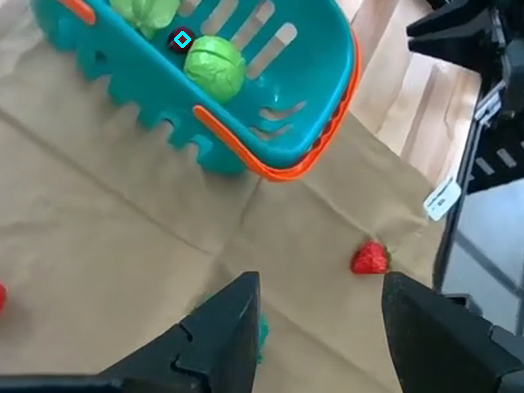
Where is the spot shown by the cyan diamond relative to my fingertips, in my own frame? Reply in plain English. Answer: The TCP reaches the spot shown by the cyan diamond after a tool-frame translation of 100 mm left, 81 mm up and 273 mm forward.
